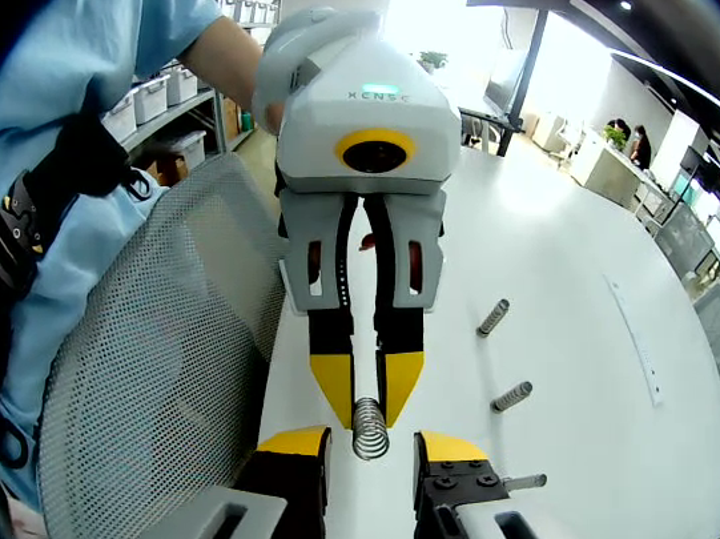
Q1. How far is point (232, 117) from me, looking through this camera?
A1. Roughly 203.6 centimetres.

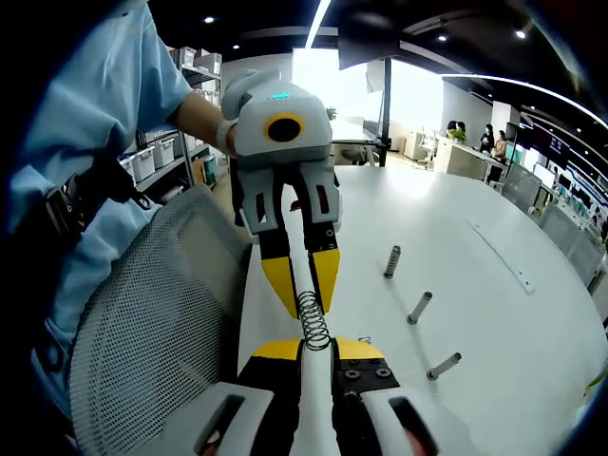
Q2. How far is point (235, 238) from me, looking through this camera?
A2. Roughly 36.2 centimetres.

